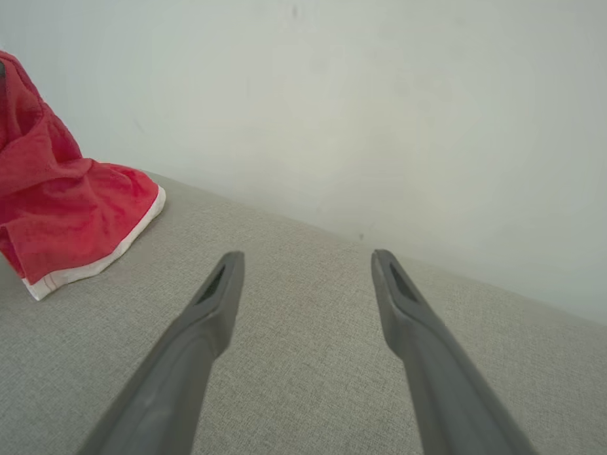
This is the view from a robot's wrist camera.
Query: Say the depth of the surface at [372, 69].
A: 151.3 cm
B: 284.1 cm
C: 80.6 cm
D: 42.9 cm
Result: D
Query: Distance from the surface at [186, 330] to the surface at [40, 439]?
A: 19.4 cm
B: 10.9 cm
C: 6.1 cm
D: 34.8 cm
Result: A
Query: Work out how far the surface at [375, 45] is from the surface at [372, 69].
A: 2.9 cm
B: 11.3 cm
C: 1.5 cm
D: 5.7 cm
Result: A
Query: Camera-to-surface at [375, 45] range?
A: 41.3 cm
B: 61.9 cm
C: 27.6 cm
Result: A
